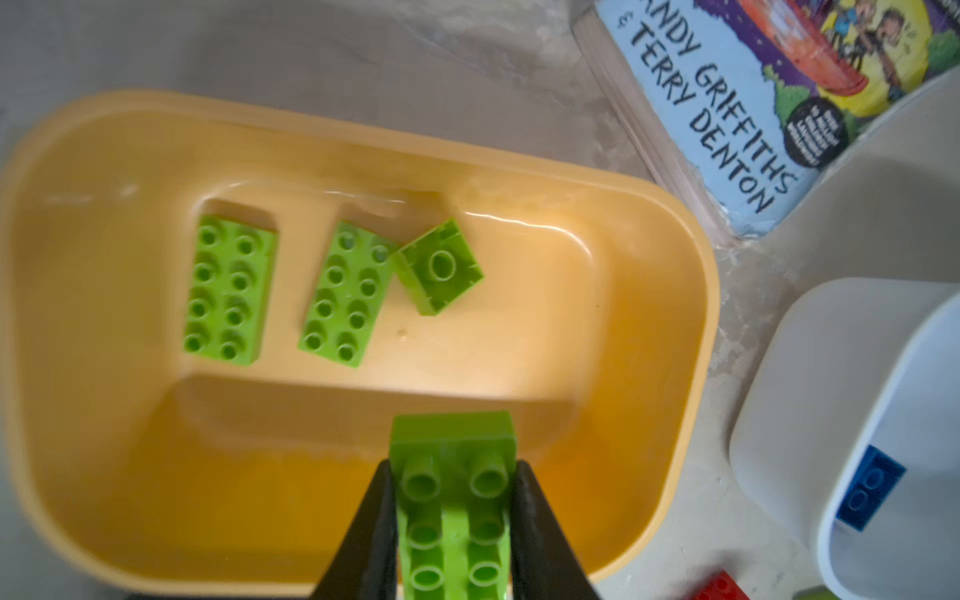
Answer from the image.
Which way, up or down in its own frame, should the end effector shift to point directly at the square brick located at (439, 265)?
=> up
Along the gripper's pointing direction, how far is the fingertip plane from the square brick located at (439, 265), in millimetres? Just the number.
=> 83
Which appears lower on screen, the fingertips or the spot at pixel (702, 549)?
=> the spot at pixel (702, 549)
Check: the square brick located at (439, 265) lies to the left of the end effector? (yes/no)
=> yes
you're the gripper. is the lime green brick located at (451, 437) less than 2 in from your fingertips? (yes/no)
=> yes
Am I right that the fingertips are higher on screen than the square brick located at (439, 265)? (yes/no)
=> no
